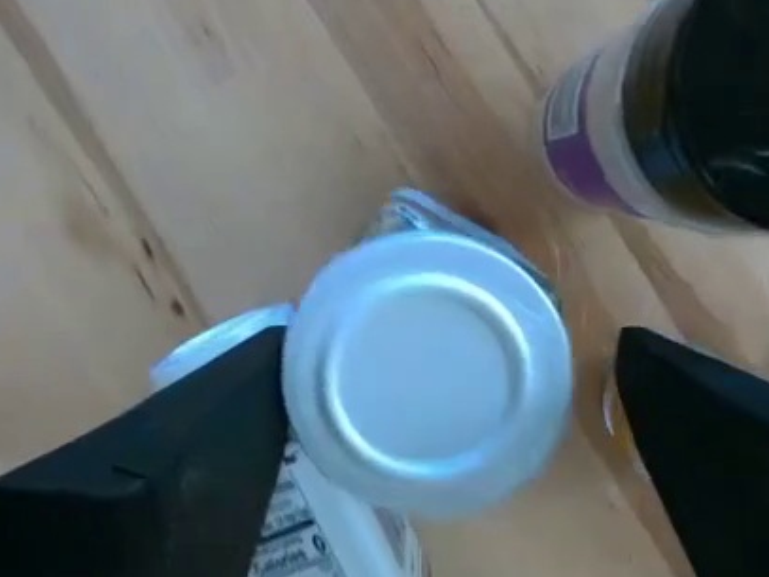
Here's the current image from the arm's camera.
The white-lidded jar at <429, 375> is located 2.1 cm from the end effector's fingertips.
